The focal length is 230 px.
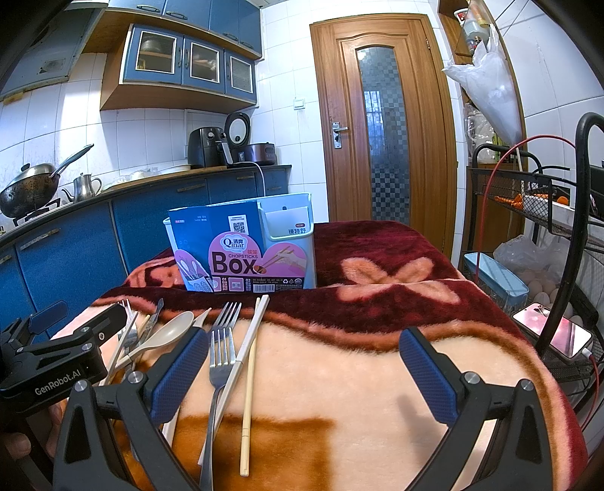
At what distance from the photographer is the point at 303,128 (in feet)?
4.623

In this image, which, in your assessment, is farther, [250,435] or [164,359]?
[250,435]

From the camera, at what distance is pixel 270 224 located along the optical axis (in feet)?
0.991

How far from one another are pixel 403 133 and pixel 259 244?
1362mm

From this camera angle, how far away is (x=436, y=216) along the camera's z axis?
4.166 ft

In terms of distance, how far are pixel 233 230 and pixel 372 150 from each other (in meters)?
1.331

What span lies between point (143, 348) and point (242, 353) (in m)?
0.096

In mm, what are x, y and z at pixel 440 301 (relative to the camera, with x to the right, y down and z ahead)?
(146, 42, 213)

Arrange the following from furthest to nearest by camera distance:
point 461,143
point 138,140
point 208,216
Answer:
1. point 461,143
2. point 138,140
3. point 208,216

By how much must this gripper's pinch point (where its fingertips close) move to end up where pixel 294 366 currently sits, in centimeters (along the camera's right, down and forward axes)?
(-0.7, 4.2, 3.2)

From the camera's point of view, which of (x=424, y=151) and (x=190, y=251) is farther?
(x=424, y=151)

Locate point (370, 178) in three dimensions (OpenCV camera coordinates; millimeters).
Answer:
(428, -527, 1359)

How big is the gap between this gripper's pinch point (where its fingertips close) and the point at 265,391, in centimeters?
6.0

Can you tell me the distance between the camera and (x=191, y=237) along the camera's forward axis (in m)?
0.252

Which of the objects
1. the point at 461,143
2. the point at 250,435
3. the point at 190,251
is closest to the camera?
the point at 250,435

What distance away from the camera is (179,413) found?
0.382ft

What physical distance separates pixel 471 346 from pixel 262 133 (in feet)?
5.837

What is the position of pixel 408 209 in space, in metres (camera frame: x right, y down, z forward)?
(0.669, -0.334, 1.337)

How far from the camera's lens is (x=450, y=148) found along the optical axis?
1.071m

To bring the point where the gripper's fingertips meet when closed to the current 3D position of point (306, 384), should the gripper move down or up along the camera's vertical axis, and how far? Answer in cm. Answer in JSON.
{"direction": "down", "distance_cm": 4.8}

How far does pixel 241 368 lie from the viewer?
0.157 m

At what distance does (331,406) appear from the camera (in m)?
0.125

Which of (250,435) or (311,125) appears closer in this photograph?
(250,435)

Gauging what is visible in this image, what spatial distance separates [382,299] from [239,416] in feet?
0.584

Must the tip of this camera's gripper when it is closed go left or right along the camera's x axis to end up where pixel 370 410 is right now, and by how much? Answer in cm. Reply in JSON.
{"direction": "right", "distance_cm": 4.0}

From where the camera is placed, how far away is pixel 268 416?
0.394ft

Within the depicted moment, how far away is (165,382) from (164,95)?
1.421 metres
